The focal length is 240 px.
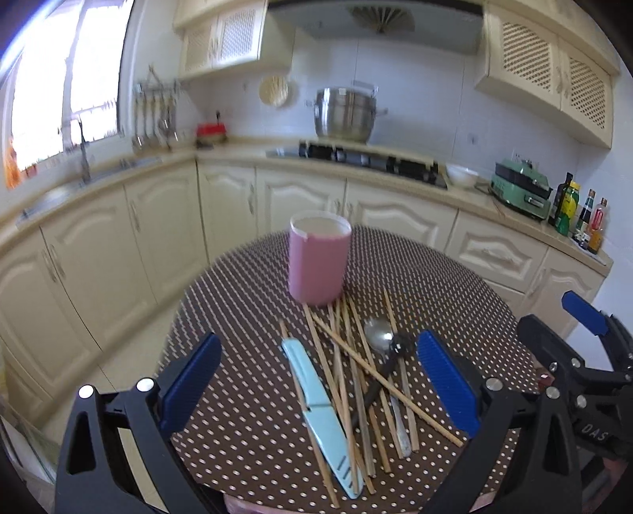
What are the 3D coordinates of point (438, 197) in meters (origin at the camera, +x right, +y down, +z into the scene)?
(0.368, -0.201, 0.659)

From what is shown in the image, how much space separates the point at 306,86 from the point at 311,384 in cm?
134.7

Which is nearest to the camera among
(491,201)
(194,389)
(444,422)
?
(194,389)

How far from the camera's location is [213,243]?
3.983 ft

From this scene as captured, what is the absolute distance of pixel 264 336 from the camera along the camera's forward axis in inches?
11.00

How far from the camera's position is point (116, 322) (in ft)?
2.589

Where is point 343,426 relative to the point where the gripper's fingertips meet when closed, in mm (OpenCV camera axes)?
(24, 117, 58)

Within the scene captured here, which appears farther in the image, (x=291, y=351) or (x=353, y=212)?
(x=353, y=212)

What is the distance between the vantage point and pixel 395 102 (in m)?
0.931

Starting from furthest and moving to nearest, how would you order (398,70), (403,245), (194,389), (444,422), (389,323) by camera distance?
(398,70) → (403,245) → (389,323) → (444,422) → (194,389)

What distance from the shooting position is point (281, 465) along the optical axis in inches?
6.03

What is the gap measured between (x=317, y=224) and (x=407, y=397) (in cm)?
24.7

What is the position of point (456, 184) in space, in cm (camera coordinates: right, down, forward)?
(51.4, -29.2, 76.2)

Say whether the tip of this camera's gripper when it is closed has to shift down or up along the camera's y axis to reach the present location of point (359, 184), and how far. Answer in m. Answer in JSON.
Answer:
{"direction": "up", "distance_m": 0.290}

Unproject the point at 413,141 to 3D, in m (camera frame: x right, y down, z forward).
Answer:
(0.455, -0.585, 0.993)

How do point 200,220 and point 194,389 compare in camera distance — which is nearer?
point 194,389

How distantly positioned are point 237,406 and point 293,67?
4.782 ft

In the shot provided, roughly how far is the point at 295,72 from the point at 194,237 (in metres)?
1.054

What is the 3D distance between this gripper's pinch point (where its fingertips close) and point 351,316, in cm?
20.3

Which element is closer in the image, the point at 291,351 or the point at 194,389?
the point at 194,389

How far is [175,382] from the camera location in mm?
71

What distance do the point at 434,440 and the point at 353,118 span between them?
0.962 m

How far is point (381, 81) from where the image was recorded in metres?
0.896

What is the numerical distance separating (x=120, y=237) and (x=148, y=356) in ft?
1.795

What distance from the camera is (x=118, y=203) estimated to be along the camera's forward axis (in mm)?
664

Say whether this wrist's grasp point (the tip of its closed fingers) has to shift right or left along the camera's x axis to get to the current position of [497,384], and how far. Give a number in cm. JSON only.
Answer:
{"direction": "right", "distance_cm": 6.8}

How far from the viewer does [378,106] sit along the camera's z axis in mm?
974
